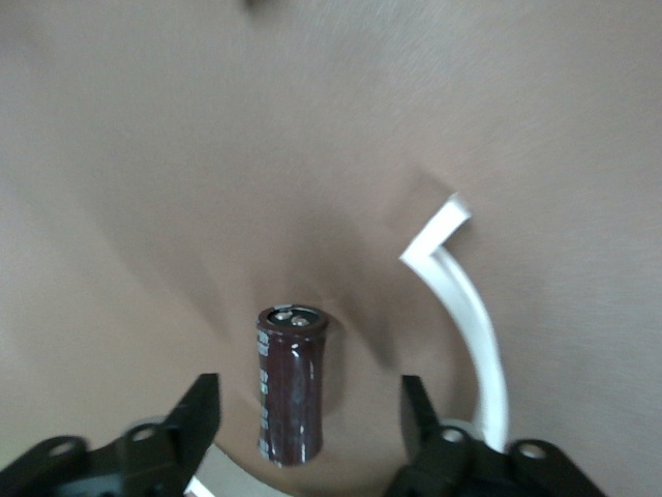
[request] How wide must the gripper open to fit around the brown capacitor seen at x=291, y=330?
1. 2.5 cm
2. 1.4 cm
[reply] 1. 2.5 cm
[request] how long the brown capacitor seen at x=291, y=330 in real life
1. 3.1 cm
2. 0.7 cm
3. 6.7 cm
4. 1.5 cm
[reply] 3. 6.7 cm
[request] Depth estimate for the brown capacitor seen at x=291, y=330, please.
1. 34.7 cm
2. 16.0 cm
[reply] 2. 16.0 cm
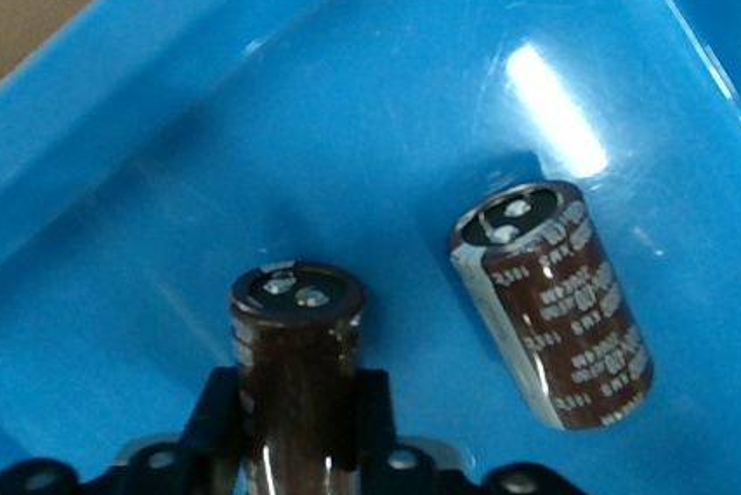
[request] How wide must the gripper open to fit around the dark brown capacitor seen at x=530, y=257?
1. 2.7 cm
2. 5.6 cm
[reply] 1. 2.7 cm
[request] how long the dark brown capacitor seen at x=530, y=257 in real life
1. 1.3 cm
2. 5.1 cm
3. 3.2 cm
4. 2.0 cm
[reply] 2. 5.1 cm
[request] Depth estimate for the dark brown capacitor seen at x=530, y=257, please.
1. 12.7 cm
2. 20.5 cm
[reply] 1. 12.7 cm
